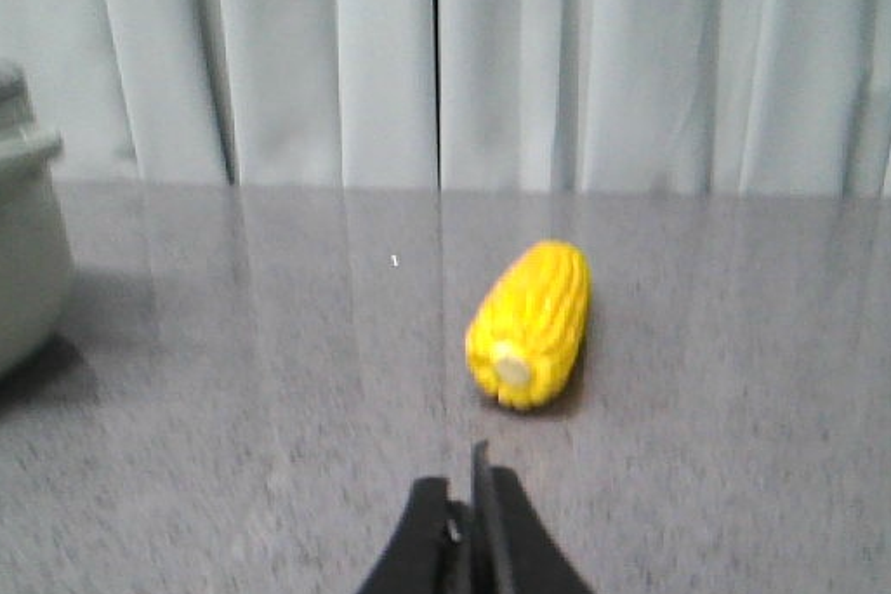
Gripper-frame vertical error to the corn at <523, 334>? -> down by 7.7 cm
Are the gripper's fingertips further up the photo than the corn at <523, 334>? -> no
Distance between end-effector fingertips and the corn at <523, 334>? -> 27.2 cm
